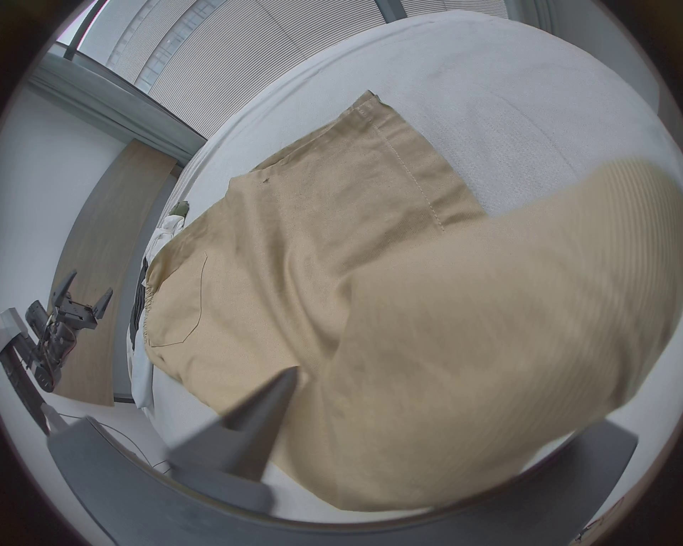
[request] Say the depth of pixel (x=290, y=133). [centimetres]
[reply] around 21.3 centimetres
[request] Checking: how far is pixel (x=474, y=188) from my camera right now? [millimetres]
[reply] around 80 millimetres
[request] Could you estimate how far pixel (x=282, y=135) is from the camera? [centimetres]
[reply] around 22.4 centimetres
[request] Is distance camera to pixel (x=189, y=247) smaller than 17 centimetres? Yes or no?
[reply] no
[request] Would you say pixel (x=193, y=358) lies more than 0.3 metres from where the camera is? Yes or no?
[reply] no
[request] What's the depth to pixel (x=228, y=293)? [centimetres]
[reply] around 17.6 centimetres
